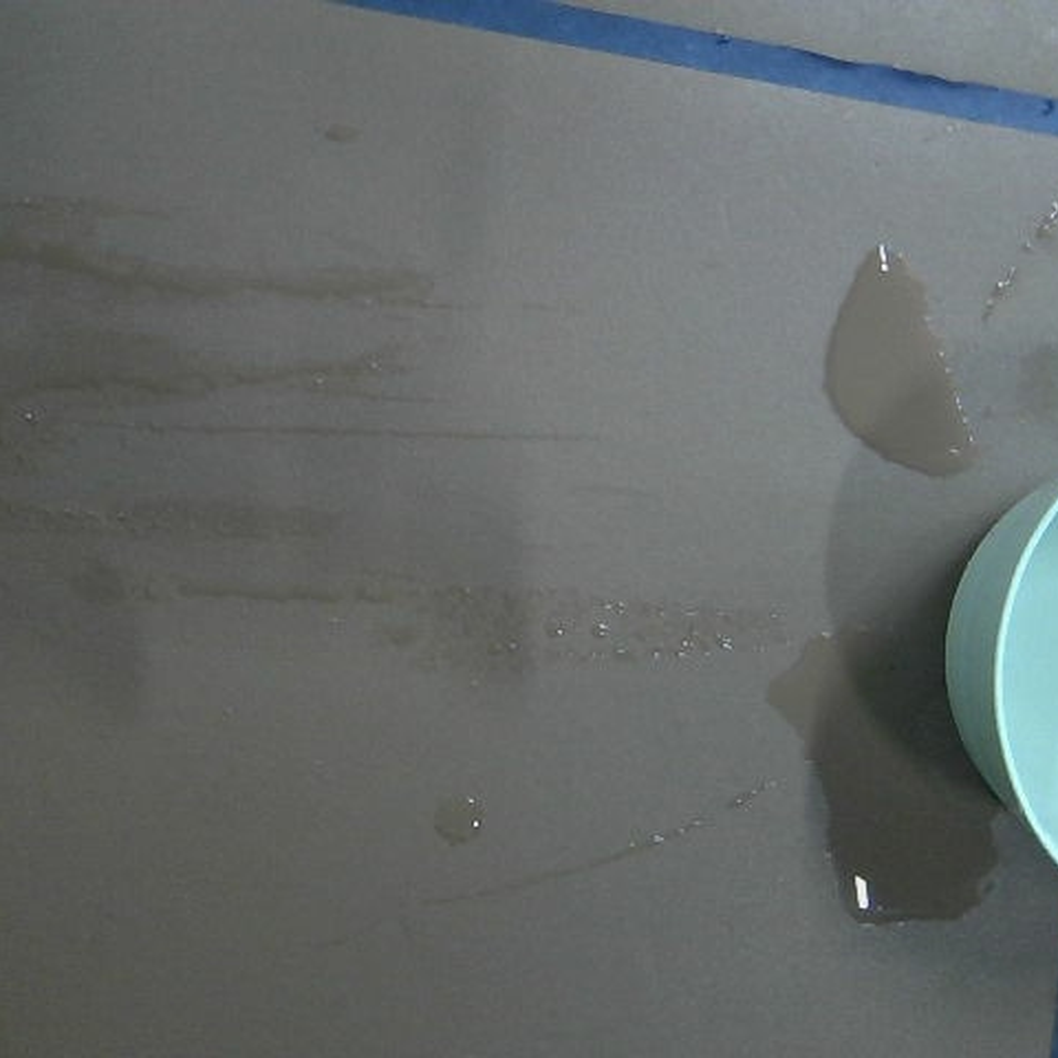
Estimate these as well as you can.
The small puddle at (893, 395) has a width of 3.2 centimeters.
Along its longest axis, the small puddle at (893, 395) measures 5.1 centimeters.
